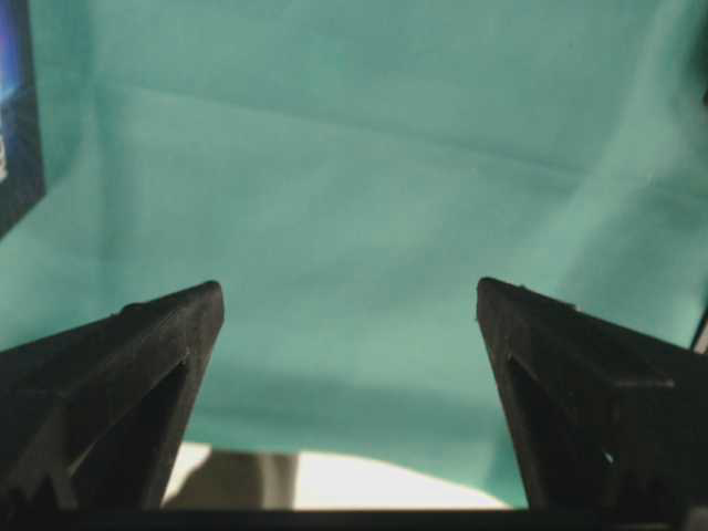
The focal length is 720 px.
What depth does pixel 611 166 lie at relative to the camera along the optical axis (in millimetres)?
373

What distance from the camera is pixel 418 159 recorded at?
1.248ft

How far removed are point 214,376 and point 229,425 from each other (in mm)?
39

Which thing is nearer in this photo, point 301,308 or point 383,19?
point 383,19

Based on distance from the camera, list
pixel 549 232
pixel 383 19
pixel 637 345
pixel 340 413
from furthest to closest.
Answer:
pixel 340 413, pixel 549 232, pixel 383 19, pixel 637 345

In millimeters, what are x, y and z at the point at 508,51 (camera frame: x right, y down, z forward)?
(77, -109, 350)

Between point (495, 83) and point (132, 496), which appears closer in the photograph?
point (132, 496)

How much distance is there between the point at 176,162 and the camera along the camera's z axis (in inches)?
15.42

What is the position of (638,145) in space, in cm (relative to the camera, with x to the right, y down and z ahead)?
(14.8, -6.6, 36.6)

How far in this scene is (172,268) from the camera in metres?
0.425

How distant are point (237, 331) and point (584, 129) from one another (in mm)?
231

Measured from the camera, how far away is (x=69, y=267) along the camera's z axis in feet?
1.408

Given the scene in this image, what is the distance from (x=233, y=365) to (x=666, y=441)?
15.49 inches

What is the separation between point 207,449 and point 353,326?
0.144 meters

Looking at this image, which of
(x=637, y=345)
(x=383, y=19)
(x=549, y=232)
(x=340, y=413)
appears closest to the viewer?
(x=637, y=345)

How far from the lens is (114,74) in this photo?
0.370m

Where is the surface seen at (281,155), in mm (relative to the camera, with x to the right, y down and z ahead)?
(-36, -64, 385)

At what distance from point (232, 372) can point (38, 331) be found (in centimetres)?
12.6

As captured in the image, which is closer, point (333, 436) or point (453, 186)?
point (453, 186)

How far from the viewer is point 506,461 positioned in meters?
0.473

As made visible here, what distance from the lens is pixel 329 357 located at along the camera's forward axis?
0.447 meters

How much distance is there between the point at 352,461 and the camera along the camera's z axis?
0.486 metres

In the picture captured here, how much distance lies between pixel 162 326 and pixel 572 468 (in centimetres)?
7.4
